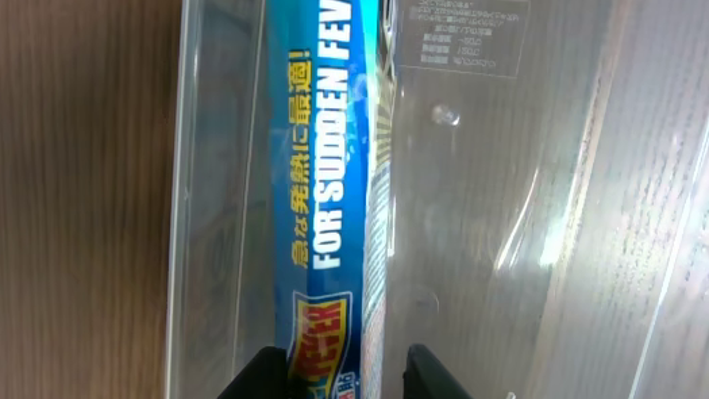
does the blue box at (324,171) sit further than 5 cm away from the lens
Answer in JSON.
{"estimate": true}
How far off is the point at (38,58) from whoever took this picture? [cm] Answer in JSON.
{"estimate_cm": 20.7}
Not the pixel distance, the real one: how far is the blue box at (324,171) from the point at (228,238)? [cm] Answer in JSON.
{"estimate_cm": 13.8}
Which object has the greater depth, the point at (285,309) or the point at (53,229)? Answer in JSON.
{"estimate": "point at (53,229)"}
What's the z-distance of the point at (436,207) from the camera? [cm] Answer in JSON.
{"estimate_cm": 19.4}
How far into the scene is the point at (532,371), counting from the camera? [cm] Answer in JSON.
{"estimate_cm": 20.0}
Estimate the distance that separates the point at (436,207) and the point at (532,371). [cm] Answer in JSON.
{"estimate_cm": 8.7}
